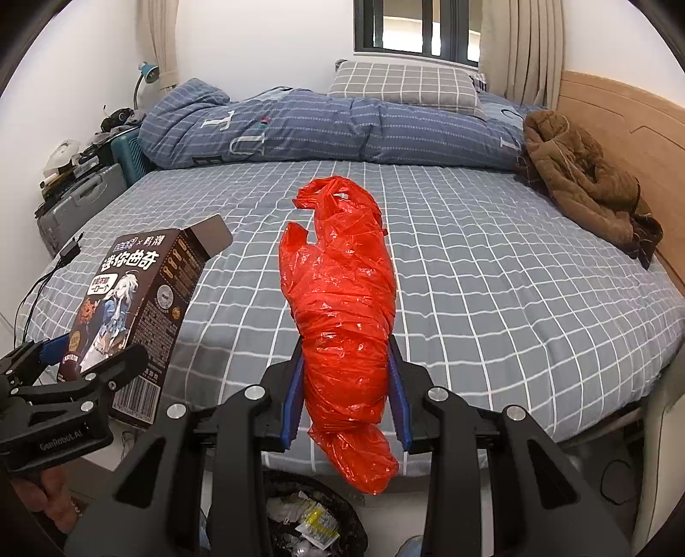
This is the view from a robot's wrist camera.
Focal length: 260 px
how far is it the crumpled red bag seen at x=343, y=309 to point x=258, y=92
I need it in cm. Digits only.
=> 141.5
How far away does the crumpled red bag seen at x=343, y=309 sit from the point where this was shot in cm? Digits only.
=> 10.7
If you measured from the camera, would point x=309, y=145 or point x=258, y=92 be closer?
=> point x=309, y=145
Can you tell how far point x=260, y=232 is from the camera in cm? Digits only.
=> 46.9
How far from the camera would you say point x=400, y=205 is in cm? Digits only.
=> 56.9
